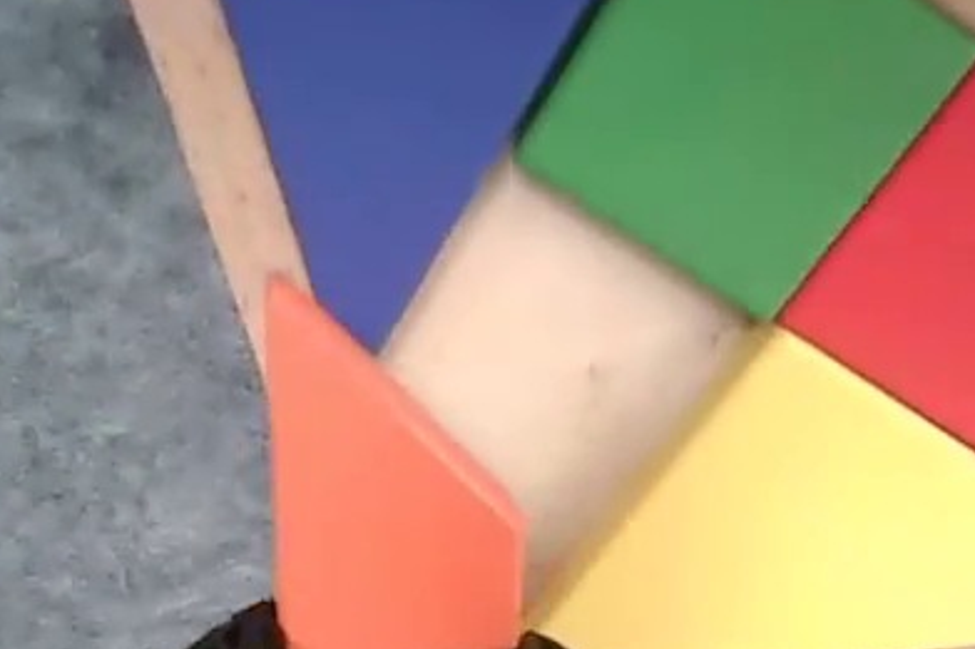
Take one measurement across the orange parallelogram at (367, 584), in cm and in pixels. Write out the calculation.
True span ≈ 2.9 cm
Edge pixels: (274, 589), (522, 578)
Span in the image = √((522 − 274)² + (589 − 578)²) = 248 px
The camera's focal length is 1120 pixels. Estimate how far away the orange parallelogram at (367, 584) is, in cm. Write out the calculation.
Depth = focal length × true span / span in the image = 1120 × 2.9 / 248 = 13.1 cm
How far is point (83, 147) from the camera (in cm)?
14.2
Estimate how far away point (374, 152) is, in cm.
13.6
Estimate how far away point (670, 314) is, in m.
0.147
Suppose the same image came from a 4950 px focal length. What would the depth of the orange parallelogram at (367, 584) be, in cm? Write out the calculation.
Depth = focal length × true span / span in the image = 4950 × 2.9 / 248 = 57.9 cm
